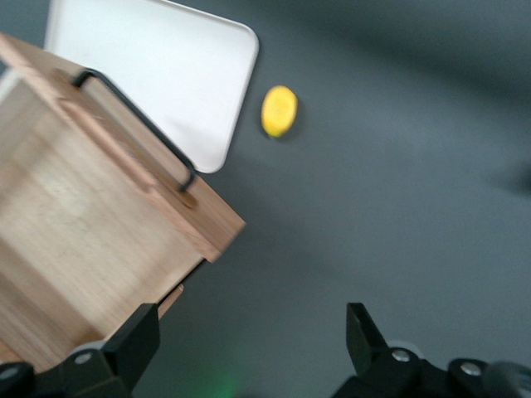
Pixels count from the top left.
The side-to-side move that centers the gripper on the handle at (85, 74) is 17.2 centimetres to the left.
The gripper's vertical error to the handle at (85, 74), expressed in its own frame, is 15.5 centimetres up.
